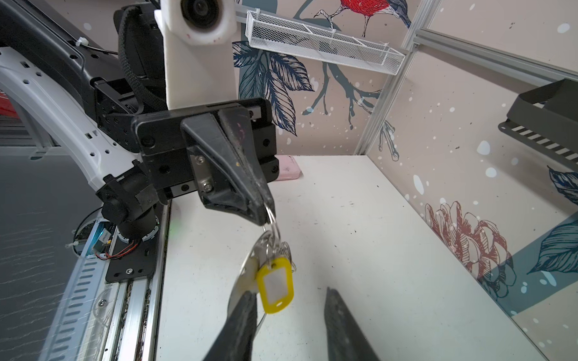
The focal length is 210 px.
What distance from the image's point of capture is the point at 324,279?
18.15 inches

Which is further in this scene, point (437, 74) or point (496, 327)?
point (437, 74)

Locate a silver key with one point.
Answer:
[277,249]

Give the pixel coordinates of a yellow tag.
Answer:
(274,289)

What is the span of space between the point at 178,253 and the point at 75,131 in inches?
10.00

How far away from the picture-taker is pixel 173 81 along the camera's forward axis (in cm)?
13.9

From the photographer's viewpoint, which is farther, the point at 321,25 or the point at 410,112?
the point at 410,112

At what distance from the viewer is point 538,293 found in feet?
1.544

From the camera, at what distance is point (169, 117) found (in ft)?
0.451

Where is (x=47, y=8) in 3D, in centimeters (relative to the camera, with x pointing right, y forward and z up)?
(-28.7, 25.5, 19.2)

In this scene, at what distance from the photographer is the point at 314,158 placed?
788 mm

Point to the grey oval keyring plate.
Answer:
(246, 277)

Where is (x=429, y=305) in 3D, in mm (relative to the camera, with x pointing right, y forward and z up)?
(304, 468, -255)

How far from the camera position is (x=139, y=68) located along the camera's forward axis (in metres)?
0.189

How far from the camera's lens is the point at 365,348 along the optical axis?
0.064 m

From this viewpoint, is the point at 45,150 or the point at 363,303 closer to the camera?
the point at 363,303

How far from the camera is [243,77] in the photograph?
0.630 m

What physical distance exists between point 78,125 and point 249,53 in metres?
0.428

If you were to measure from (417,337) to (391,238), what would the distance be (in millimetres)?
218

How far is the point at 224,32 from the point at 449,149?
2.356 feet
